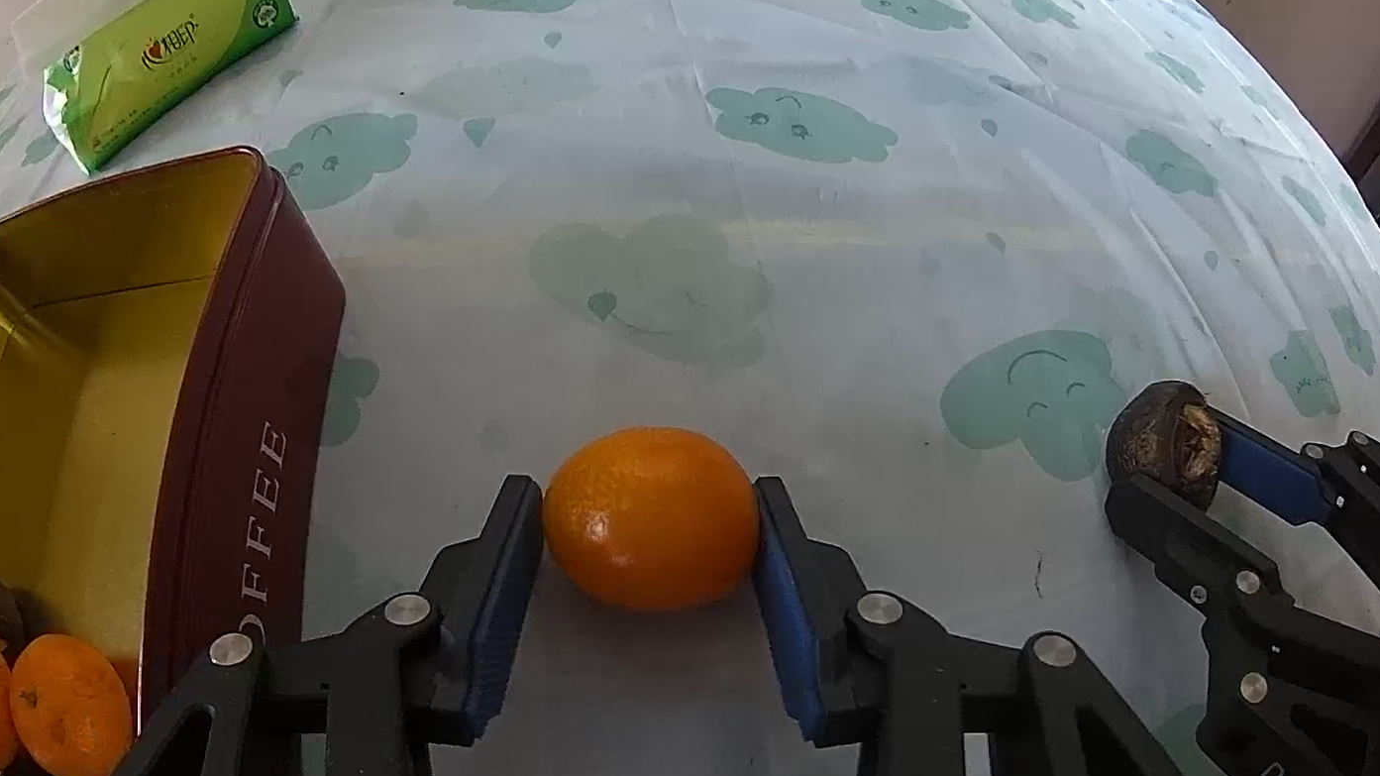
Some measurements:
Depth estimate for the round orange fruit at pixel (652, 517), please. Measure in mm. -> 98 mm
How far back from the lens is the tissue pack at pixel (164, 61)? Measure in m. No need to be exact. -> 0.20 m
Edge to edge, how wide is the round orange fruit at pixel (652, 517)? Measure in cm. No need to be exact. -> 4 cm
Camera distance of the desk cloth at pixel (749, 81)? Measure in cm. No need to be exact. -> 21 cm
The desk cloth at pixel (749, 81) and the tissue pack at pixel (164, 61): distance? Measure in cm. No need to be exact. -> 26 cm
